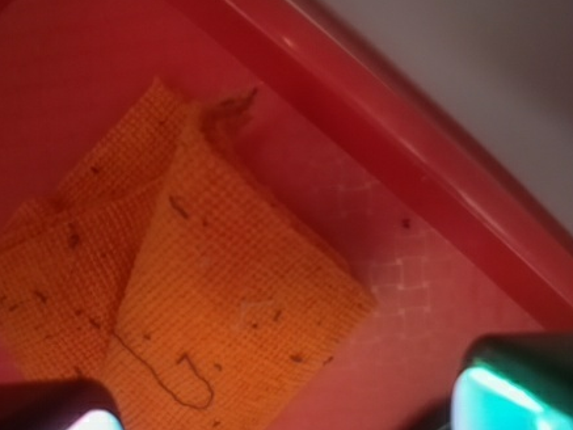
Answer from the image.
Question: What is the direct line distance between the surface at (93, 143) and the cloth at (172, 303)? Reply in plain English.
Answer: I get 6.0 centimeters.

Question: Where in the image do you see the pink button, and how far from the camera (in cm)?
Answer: I don't see a pink button.

